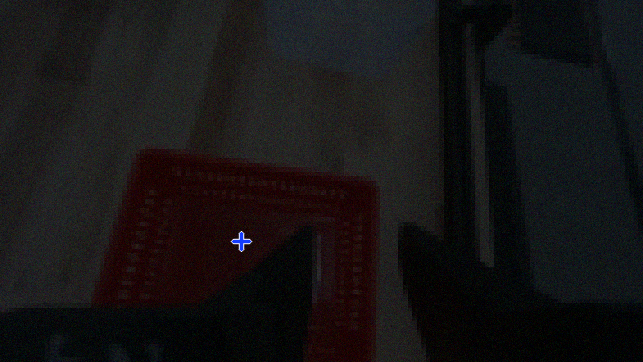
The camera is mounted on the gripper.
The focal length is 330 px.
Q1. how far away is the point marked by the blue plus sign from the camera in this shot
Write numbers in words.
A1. Twenty-five centimetres

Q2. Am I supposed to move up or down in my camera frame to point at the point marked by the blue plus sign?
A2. Down

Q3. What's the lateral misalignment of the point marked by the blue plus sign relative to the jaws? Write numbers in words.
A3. Eight centimetres to the left

